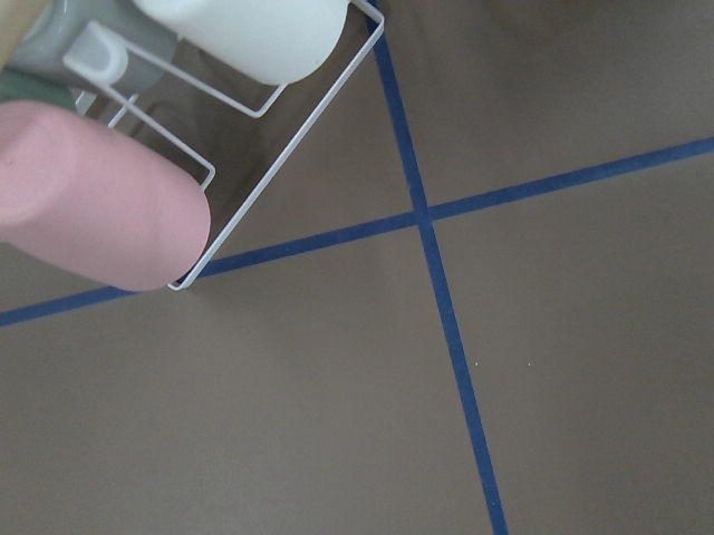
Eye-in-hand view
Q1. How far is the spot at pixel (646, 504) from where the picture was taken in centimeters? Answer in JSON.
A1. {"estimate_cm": 35.0}

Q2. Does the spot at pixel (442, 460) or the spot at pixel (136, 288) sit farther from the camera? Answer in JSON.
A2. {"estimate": "spot at pixel (442, 460)"}

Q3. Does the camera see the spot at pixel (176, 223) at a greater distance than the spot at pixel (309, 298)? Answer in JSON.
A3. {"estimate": false}

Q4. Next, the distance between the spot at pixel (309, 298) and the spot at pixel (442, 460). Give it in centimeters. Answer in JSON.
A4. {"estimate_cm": 14.4}

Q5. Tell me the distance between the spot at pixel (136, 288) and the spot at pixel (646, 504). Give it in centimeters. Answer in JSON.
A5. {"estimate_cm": 35.5}

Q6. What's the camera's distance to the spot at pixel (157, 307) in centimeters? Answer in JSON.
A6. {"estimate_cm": 35.9}

